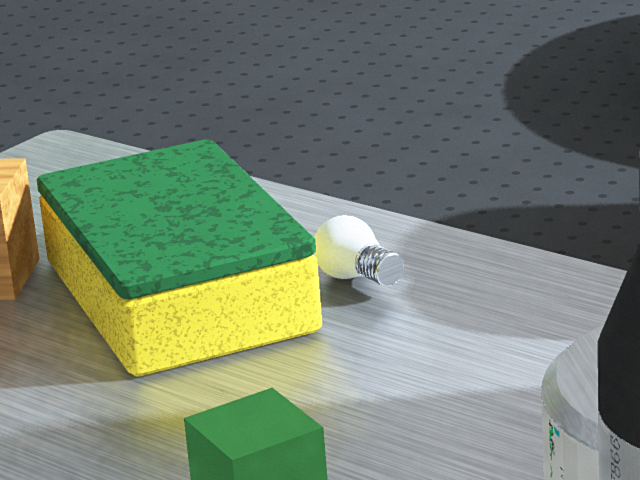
Q: Give the depth of the spot at [186, 304] relative to the camera. I need it in inches.
A: approximately 25.0 inches
Q: Give the depth of the bulb seen at [355, 252] relative to the camera. I need it in inches.
A: approximately 26.7 inches
Q: Give the depth of the sponge seen at [179, 256] relative to the camera. I need it in inches.
A: approximately 25.2 inches
